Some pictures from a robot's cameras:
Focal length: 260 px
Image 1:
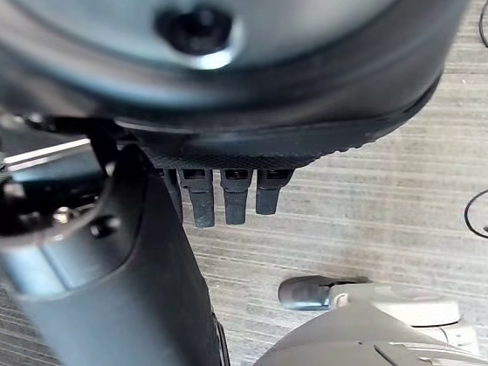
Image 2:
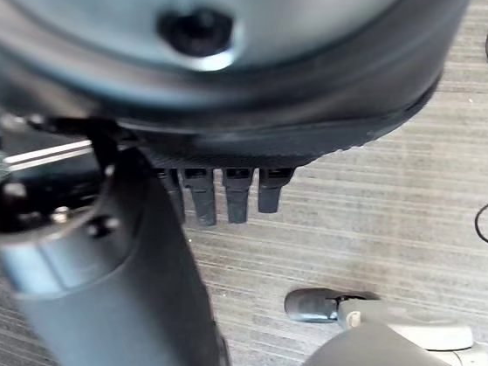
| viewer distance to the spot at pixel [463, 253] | 579 mm |
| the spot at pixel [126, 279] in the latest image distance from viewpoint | 49 mm |
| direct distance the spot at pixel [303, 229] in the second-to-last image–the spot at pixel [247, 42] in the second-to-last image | 628 mm |
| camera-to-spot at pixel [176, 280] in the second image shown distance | 61 mm |
